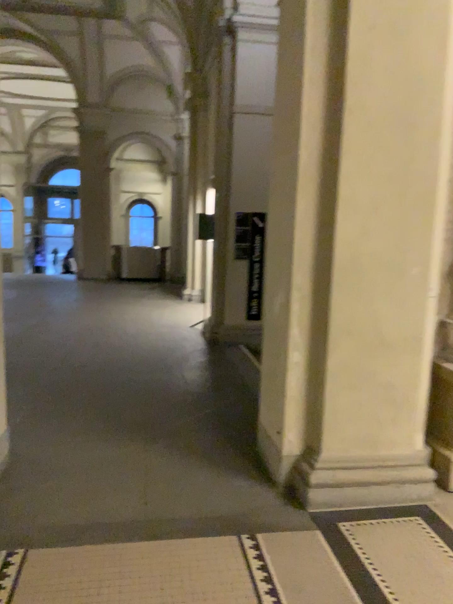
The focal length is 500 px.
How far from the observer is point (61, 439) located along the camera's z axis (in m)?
3.64

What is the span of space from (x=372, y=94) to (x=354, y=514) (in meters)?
2.30

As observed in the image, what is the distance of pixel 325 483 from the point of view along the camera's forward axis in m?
2.88

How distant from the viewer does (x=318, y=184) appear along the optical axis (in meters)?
2.87

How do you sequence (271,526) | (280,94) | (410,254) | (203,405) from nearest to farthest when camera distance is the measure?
1. (271,526)
2. (410,254)
3. (280,94)
4. (203,405)

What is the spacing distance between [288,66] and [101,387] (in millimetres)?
3284

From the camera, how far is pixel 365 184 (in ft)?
9.06

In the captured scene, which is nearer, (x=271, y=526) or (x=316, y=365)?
(x=271, y=526)

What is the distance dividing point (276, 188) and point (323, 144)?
43 cm

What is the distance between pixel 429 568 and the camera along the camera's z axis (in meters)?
2.38

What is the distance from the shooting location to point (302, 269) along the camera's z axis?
9.70 feet

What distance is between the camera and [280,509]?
283 cm

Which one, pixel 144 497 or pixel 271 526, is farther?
pixel 144 497

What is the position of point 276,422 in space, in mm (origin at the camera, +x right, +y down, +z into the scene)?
(324, 815, 3234)

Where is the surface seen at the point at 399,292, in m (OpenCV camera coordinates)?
(0.99, -0.02, 2.88)

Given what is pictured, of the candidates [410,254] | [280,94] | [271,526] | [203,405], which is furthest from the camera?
[203,405]

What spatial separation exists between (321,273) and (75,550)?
6.30 feet

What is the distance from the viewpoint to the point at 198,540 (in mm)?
2504

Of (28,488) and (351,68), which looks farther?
(28,488)

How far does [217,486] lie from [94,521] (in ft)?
2.52

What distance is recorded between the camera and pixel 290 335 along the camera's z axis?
9.94 ft

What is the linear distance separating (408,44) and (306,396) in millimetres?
2044

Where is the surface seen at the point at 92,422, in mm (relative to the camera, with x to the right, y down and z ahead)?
(-1055, 1003, 3980)
